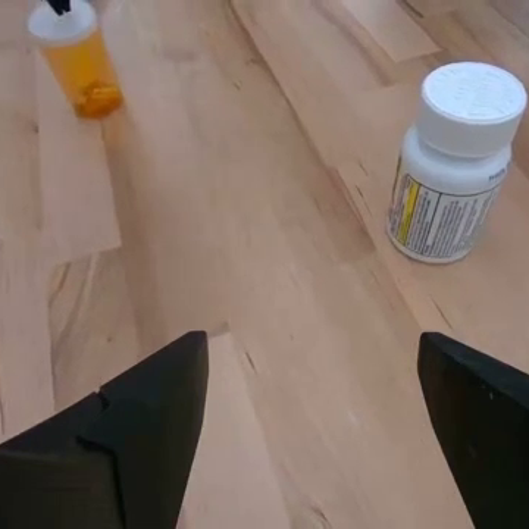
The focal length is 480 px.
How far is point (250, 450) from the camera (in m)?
0.21
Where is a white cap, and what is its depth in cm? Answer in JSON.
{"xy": [472, 109], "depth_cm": 19.3}
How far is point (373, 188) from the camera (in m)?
0.30
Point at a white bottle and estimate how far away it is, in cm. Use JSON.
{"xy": [459, 138], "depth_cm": 19.8}
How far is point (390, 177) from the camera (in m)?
0.30
